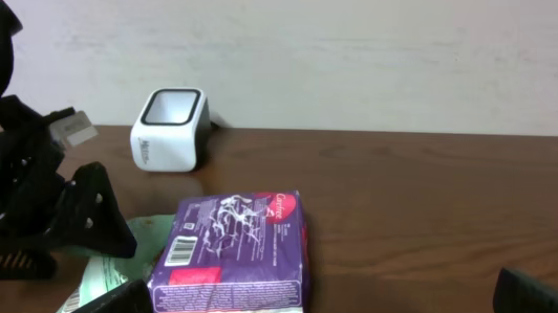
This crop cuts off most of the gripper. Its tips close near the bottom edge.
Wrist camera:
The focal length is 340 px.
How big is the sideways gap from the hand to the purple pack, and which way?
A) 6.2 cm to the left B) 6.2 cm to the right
A) 6.2 cm to the left
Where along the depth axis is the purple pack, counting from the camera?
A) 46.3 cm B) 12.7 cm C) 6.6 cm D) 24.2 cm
D) 24.2 cm
